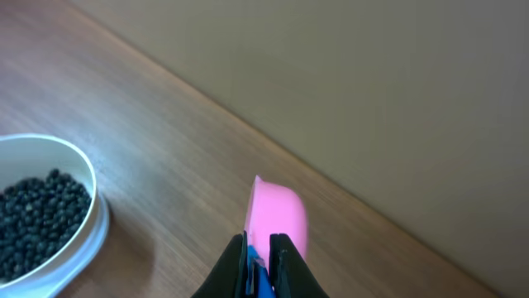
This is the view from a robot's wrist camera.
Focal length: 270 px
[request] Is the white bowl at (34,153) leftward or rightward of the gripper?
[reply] Left.
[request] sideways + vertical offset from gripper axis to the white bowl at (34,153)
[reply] Left by 27.8 cm / down by 6.9 cm.
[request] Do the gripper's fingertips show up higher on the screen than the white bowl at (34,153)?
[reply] No.
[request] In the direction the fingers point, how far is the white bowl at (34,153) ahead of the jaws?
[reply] Around 21.7 cm.
